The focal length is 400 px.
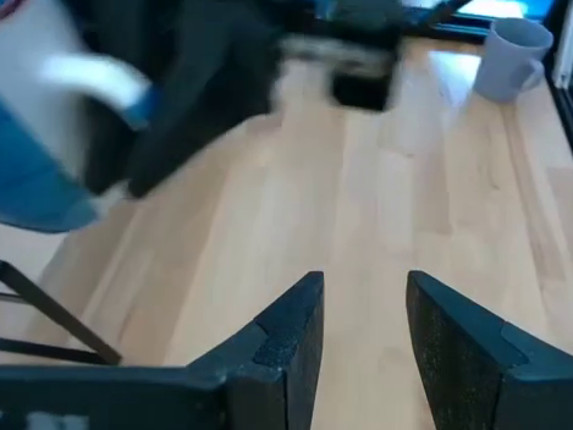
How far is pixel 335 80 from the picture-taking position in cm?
19.0

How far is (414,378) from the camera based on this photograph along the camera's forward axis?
0.36 m

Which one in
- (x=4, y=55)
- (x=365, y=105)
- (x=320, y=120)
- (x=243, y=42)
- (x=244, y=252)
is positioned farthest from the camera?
(x=320, y=120)

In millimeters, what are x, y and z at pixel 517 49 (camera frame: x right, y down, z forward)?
(324, -233, 522)

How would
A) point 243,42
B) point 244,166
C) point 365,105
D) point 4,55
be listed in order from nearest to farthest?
1. point 4,55
2. point 243,42
3. point 365,105
4. point 244,166

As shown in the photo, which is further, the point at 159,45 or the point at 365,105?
the point at 365,105

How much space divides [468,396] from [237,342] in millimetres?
41

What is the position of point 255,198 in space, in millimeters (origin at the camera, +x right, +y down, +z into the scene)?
(-36, -20, 496)

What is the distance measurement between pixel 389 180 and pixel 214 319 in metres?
0.28

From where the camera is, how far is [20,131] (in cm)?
14.8

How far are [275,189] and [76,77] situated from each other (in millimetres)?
355

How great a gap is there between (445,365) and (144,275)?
16.01 inches

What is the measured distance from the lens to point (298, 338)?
0.219 ft

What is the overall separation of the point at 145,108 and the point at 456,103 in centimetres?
56.3

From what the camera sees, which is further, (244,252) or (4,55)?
(244,252)

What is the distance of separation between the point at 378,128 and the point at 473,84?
208 millimetres

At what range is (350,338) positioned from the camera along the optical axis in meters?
0.39

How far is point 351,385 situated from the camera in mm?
364

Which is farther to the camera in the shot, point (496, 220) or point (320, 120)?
point (320, 120)

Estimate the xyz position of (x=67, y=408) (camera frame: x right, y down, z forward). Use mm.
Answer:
(-20, 18, 38)

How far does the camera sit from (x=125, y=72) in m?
0.16

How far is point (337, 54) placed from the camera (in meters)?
0.17

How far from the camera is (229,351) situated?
6.4 cm
